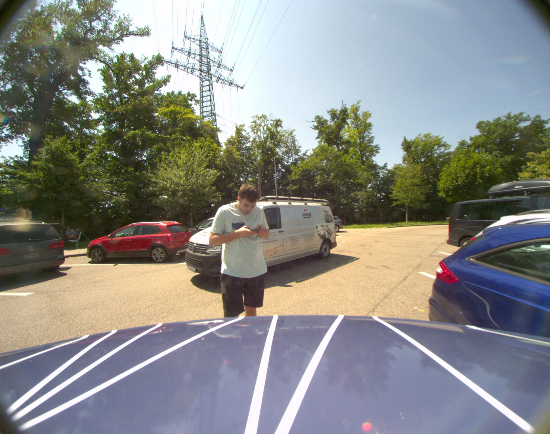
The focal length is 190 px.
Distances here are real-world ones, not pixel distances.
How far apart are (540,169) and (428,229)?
7.95 meters

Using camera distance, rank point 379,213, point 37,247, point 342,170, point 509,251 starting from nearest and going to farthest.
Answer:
point 509,251 < point 37,247 < point 342,170 < point 379,213

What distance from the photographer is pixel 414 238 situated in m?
12.7

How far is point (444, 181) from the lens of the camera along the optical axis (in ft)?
85.2

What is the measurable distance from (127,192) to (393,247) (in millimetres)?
26426

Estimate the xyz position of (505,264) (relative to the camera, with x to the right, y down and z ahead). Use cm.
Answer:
(170, 34, 143)

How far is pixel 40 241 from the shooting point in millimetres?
5612

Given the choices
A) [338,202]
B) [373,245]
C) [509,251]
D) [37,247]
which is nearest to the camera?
[509,251]

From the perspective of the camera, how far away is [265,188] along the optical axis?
1077 inches

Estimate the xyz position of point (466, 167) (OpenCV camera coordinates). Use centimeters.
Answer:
(2393, -654, 2427)

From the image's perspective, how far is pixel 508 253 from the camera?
4.70ft

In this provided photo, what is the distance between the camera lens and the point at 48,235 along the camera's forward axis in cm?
569

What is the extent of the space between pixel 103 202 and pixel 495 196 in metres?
27.6

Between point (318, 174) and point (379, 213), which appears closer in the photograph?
point (318, 174)

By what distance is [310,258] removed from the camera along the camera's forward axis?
20.2 feet

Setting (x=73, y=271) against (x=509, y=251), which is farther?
(x=73, y=271)

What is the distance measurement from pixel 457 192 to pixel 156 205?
35255mm

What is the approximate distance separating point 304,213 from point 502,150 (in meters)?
67.6

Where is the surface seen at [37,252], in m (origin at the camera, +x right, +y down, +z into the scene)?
(-6.52, 0.90, 5.28)

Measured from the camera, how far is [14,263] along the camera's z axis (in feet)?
16.1

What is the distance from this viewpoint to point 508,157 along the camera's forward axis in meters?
43.7

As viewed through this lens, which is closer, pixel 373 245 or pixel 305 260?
pixel 305 260

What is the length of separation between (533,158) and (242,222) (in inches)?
933
